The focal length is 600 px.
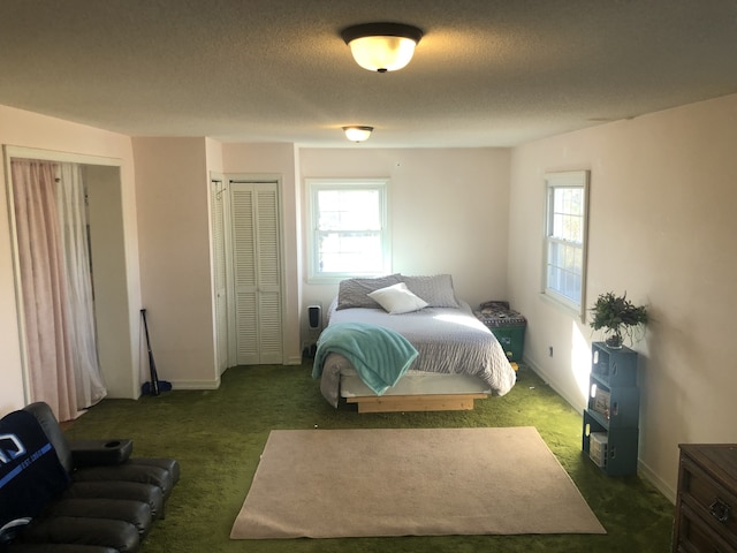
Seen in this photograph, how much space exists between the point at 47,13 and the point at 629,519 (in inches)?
144

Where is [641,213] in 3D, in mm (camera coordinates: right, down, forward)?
(1830, -420, 4016)

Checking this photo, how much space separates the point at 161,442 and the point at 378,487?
1759mm

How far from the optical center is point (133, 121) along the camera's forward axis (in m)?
4.22

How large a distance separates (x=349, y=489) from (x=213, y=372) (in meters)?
2.40

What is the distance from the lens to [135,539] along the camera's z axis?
111 inches

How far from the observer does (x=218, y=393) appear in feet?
18.5

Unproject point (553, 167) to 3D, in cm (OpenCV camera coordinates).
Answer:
(174, -102, 565)

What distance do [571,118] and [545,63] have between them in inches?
74.8

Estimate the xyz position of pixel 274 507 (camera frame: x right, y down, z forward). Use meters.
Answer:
(-0.56, 1.38, 3.60)

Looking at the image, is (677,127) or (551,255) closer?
(677,127)

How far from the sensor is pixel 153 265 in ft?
18.5

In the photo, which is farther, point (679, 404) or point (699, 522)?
point (679, 404)

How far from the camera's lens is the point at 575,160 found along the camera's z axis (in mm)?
5137

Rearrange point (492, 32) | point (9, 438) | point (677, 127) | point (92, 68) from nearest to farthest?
point (492, 32) < point (92, 68) < point (9, 438) < point (677, 127)

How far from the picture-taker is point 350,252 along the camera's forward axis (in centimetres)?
714

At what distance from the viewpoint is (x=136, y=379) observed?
5.46 m

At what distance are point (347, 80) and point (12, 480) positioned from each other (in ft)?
8.07

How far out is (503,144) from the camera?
6.55m

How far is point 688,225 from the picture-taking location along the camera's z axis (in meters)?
3.49

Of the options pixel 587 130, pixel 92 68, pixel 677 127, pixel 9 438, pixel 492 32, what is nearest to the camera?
pixel 492 32

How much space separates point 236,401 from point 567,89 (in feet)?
12.7

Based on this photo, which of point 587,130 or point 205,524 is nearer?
point 205,524
